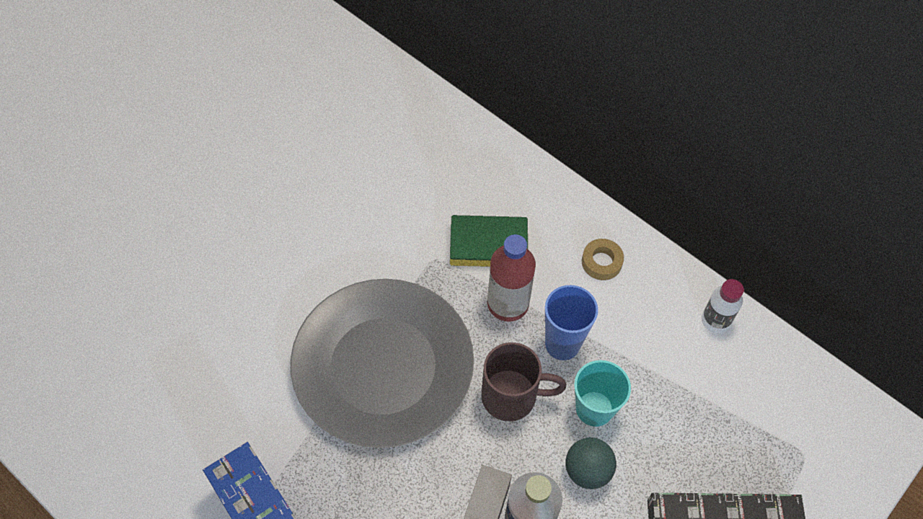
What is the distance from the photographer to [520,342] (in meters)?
1.458

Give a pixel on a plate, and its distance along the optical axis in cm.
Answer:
[381, 362], 143.5 cm

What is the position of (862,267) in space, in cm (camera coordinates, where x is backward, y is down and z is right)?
(-153.9, 1.1, 60.2)

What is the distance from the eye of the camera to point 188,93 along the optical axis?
5.470 feet

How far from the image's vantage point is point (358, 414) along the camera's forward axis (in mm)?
1395

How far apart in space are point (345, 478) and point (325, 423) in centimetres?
7.7

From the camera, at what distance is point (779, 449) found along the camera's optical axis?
54.60 inches

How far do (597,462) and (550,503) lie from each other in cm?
11.2

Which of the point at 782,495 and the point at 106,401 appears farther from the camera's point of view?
the point at 106,401

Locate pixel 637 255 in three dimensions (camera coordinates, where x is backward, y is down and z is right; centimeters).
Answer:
(-153.3, -0.6, 26.4)

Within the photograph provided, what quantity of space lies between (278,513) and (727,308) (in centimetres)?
65.8

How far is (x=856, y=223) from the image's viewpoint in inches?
58.39

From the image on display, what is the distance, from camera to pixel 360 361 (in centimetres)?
143.5

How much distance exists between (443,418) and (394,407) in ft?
0.240

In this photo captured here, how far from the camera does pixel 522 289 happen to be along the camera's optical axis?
1392 mm

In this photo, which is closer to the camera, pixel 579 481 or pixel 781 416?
pixel 579 481

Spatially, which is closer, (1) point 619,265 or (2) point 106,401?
(2) point 106,401

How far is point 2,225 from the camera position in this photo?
1540 mm
